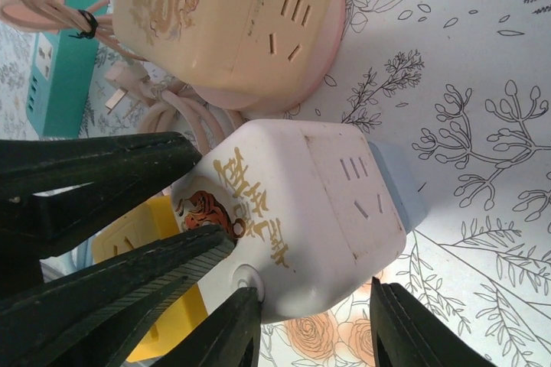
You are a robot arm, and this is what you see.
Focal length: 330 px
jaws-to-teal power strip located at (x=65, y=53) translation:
left by 23.4 centimeters, up by 5.4 centimeters and forward by 23.8 centimeters
